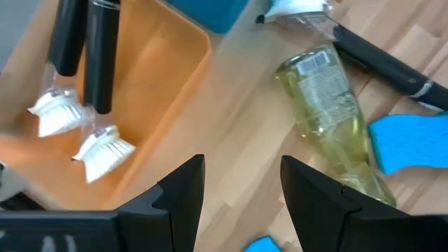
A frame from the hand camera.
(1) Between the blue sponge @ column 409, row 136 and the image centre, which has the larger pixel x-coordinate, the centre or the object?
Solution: The object.
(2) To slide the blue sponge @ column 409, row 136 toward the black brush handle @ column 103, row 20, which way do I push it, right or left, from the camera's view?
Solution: Left.
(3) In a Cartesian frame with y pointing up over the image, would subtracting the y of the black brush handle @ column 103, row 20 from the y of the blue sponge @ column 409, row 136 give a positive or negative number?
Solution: Negative.
